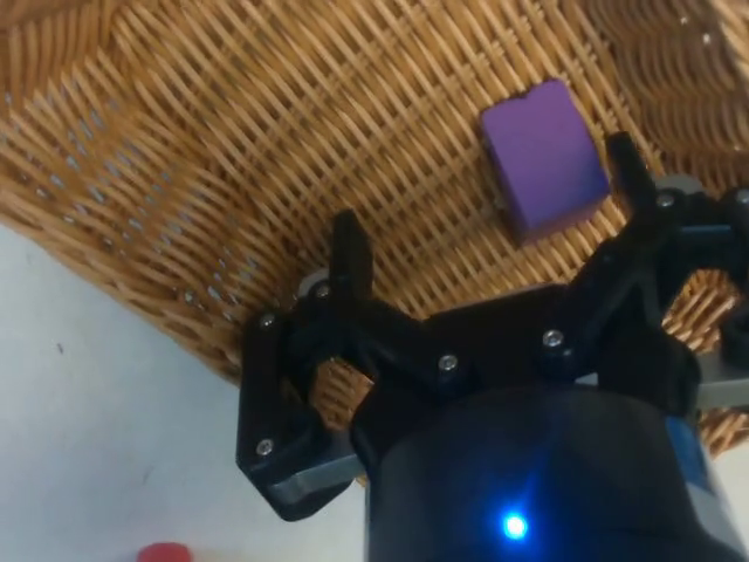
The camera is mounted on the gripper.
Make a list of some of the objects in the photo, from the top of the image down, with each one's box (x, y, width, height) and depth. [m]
1. brown wicker basket: [0, 0, 749, 378], 0.236 m
2. purple block: [481, 81, 129, 161], 0.238 m

